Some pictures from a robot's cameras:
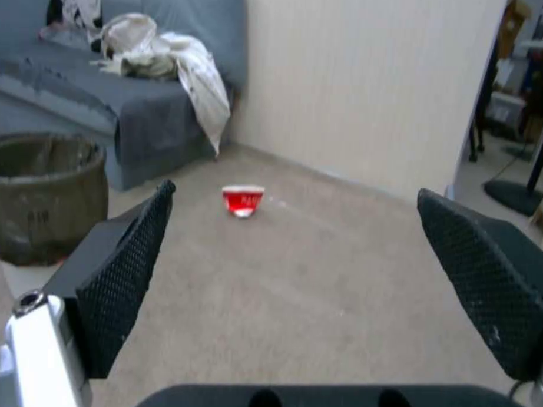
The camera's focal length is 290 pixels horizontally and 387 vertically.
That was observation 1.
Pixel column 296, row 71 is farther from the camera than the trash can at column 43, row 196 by 0.92 m.
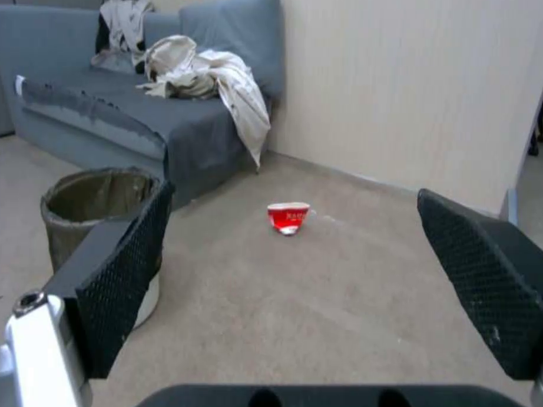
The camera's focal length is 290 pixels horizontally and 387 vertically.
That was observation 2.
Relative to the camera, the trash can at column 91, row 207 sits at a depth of 0.79 m.
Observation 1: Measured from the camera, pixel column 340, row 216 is 1.21 m away.
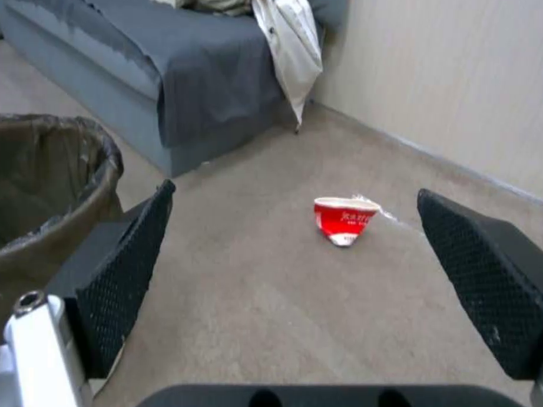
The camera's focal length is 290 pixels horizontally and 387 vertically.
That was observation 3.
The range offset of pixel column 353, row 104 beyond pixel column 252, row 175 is 0.34 m.
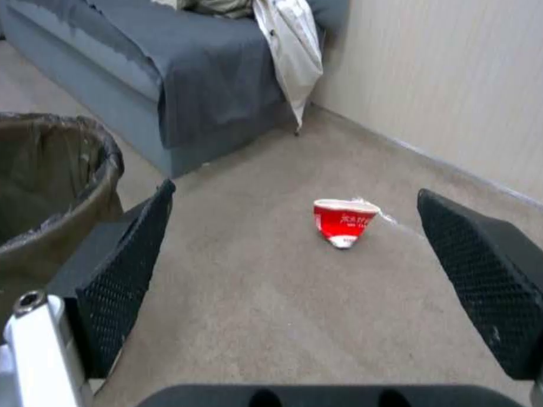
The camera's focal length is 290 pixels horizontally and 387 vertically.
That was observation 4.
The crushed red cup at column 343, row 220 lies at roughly 0.71 m from the camera.
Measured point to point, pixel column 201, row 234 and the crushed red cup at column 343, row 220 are 0.34 m apart.
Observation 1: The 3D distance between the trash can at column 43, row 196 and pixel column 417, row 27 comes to 1.40 m.
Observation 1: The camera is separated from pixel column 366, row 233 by 1.13 m.
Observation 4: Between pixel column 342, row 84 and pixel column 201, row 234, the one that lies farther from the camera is pixel column 342, row 84.
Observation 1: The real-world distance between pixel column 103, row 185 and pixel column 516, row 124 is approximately 3.87 m.
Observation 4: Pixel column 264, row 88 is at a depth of 0.91 m.
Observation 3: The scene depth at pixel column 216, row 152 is 0.92 m.
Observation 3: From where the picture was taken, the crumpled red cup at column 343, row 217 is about 0.69 m away.
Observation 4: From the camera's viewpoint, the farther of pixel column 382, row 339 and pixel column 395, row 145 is pixel column 395, row 145.
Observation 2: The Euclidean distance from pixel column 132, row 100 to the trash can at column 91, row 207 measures 0.61 m.
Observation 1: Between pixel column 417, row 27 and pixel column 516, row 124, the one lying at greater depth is pixel column 516, row 124.
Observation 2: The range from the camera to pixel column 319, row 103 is 1.54 m.
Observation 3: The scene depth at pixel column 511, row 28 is 0.85 m.
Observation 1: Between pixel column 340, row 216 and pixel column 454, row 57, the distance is 0.71 m.
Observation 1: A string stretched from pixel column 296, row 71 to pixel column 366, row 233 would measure 0.76 m.
